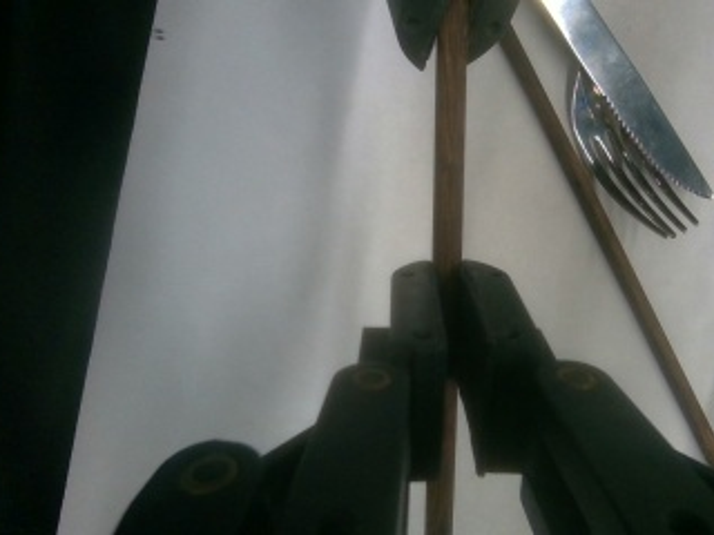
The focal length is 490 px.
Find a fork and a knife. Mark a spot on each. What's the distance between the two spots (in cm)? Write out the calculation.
Fork: pixel (632, 181), depth ≈ 17.2 cm
Knife: pixel (610, 70), depth ≈ 15.8 cm
Offset in the image plane ≈ 3.7 cm
Depth offset = 17.2 - 15.8 = 1.4 cm
Total distance = √(offset in the image plane² + depth offset²) = √(3.7² + 1.4²) = 4.0 cm
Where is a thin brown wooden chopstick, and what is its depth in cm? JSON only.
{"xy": [576, 172], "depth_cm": 16.6}
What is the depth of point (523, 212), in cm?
16.4
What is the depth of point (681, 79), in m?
0.175
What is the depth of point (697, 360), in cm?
19.2
